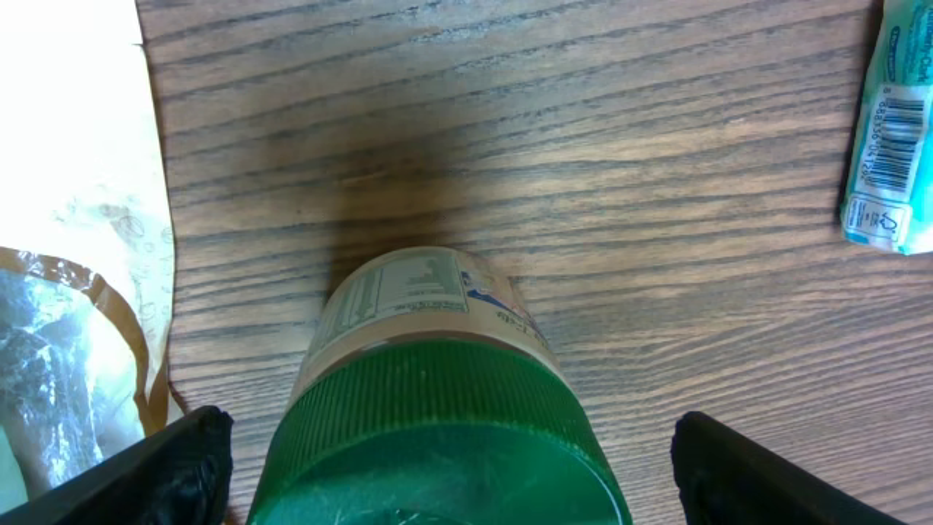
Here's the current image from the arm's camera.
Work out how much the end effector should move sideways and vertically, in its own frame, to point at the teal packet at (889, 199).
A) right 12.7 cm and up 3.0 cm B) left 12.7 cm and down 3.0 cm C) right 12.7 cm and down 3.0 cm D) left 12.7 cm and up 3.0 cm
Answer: A)
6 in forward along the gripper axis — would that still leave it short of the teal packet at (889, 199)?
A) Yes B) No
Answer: B)
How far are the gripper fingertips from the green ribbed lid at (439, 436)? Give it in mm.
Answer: 27 mm
